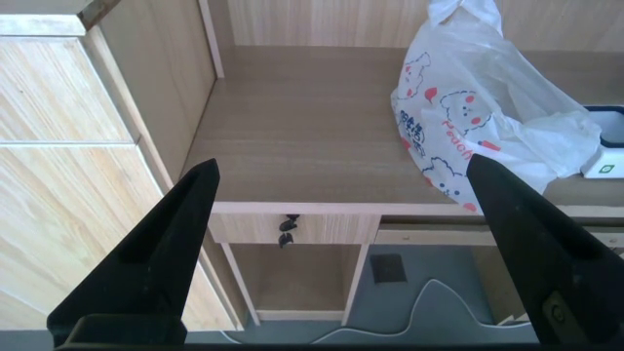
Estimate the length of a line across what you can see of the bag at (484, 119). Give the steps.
Physical size ~ 30.8 cm
Edge pixels: (415, 38), (544, 189)
Size in pixels = sqrt((544 - 415)**2 + (189 - 38)**2) = 199 px
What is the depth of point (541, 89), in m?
0.50
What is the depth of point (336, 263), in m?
0.99
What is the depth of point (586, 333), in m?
0.07
